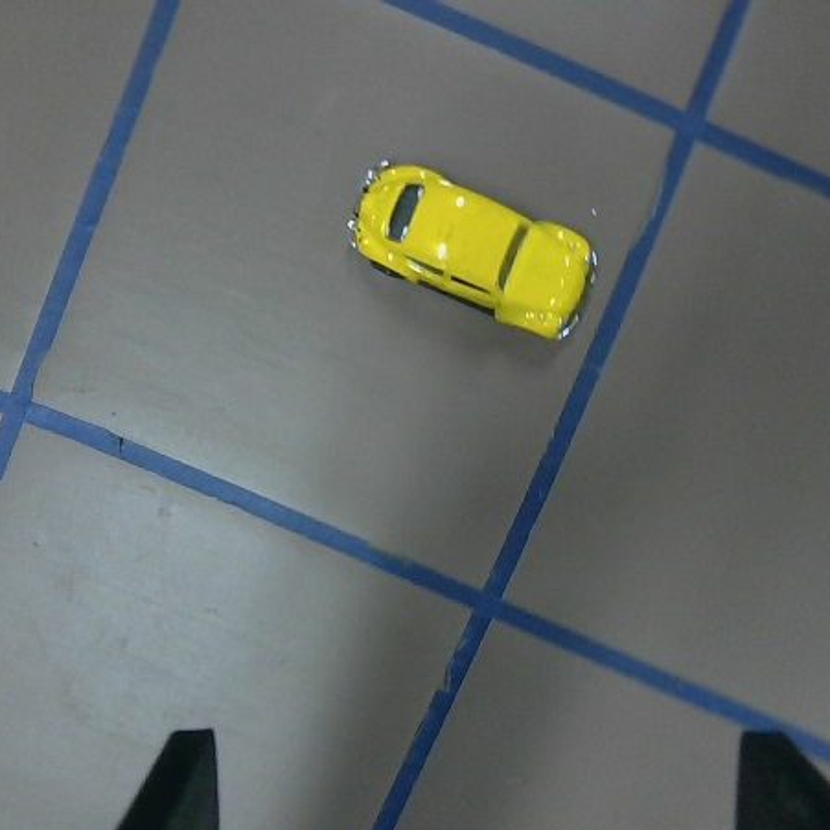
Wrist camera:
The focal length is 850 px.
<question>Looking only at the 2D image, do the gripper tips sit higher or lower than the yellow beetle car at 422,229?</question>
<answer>In the 2D image, the gripper tips appear lower than the yellow beetle car at 422,229.</answer>
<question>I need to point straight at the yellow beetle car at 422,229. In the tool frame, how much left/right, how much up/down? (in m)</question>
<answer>You'd move 0.005 metres left and 0.129 metres up.</answer>
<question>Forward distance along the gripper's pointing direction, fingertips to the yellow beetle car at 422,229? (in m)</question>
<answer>Close to 0.229 metres.</answer>
